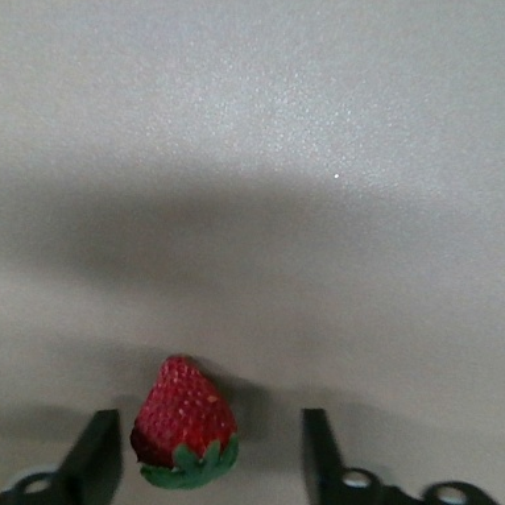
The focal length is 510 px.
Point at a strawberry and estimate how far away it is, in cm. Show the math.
Position in the image: (183, 439)
Opposite edges: (155, 381), (206, 482)
Apparent span = √((206 - 155)² + (482 - 381)²) = 113 px
Actual span ≈ 3.2 cm
Depth = focal length · actual span / apparent span = 510 · 3.2 / 113 = 14.4 cm
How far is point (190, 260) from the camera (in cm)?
15.7
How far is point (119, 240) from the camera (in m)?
0.157
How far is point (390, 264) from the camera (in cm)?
15.6
